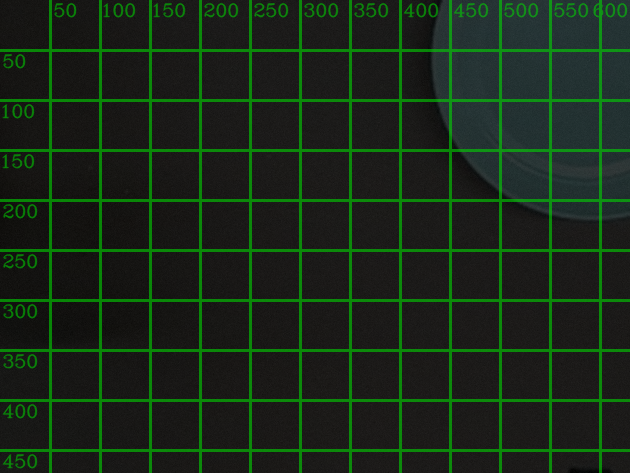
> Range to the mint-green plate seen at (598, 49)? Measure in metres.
about 0.53m
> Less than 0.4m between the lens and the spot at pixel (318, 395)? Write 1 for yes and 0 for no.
0
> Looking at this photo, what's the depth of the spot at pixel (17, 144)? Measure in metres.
about 0.58m
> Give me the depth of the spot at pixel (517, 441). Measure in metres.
about 0.61m
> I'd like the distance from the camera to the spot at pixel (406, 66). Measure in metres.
about 0.55m
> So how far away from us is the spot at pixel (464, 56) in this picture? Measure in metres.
about 0.53m
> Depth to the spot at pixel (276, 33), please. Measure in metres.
about 0.55m
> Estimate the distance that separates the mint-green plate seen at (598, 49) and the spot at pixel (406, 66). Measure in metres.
about 0.12m
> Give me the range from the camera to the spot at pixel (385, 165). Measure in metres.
about 0.57m
